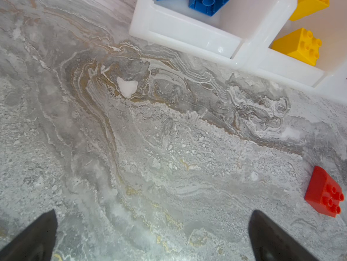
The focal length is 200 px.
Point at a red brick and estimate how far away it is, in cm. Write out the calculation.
Pixel: (324, 191)
Opposite edges: (319, 212), (331, 177)
Apparent span = √((331 - 319)² + (212 - 177)²) = 37 px
Actual span ≈ 4.5 cm
Depth = focal length × actual span / apparent span = 200 × 4.5 / 37 = 24.3 cm
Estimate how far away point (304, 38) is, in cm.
23.1
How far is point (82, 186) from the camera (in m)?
0.17
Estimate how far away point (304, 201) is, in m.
0.26
